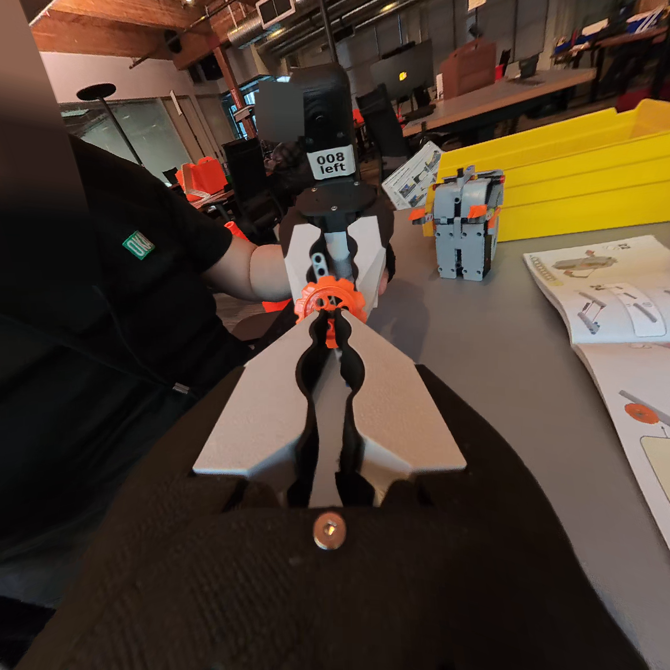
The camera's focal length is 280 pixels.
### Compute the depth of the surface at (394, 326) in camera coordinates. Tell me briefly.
Looks like 334 mm.

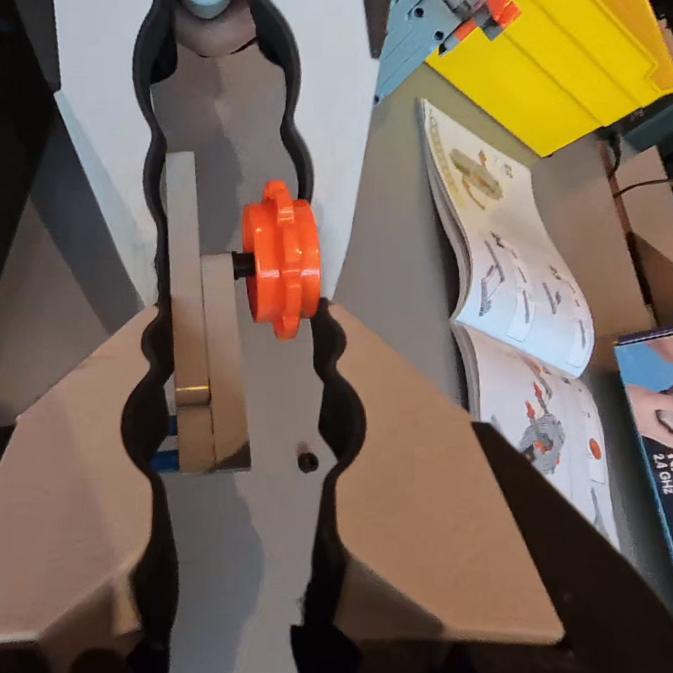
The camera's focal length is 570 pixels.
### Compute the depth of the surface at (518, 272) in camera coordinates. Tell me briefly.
Looks like 364 mm.

